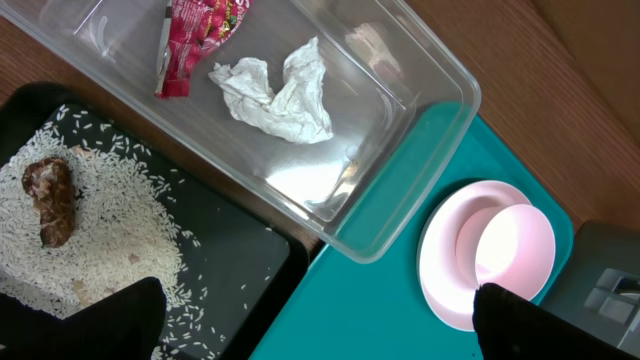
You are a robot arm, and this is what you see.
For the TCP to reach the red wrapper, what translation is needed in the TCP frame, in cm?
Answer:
10.1 cm left; 7.3 cm up; 23.8 cm forward
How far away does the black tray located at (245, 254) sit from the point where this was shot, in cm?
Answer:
Approx. 32.9 cm
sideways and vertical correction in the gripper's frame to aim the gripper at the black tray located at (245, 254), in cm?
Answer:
7.7 cm left; 13.9 cm down
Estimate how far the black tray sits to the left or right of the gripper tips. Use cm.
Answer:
7.7 cm left
